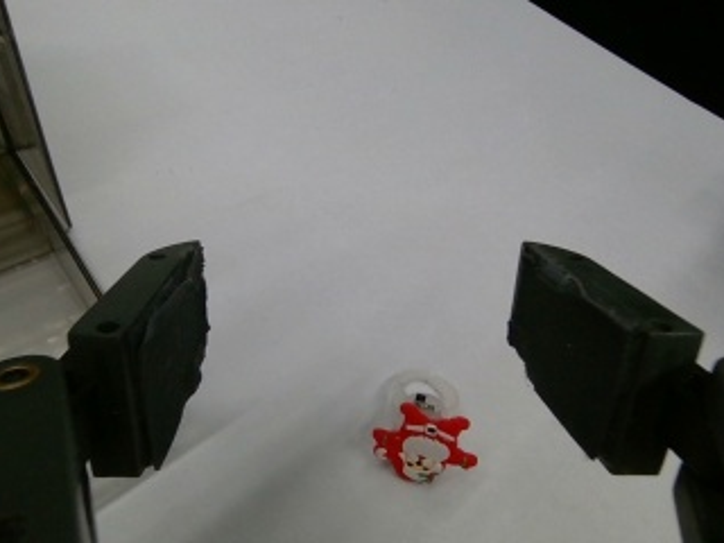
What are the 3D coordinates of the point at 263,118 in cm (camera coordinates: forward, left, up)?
(22.4, 4.6, 7.1)

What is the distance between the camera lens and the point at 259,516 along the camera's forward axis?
0.125m

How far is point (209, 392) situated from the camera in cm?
14.1

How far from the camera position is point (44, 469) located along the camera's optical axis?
51 millimetres

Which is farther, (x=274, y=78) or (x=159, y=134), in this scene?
(x=274, y=78)

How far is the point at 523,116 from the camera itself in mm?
284

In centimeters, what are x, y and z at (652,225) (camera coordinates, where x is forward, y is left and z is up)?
(25.1, -14.3, 2.3)

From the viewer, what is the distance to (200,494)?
124 mm

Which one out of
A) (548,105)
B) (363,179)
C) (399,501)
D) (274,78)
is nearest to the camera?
(399,501)

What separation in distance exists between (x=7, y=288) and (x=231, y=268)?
6.9 cm

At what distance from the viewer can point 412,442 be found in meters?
0.133

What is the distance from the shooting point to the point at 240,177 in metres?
0.197

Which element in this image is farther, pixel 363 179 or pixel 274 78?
pixel 274 78

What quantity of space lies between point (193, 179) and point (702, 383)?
0.172 metres

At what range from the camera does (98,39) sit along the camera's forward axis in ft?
0.751

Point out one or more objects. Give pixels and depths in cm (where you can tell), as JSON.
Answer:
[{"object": "white bench", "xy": [392, 145], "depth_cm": 23.6}, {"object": "small red-and-clear plastic ring", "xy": [421, 433]}]

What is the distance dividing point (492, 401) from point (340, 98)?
0.165 metres
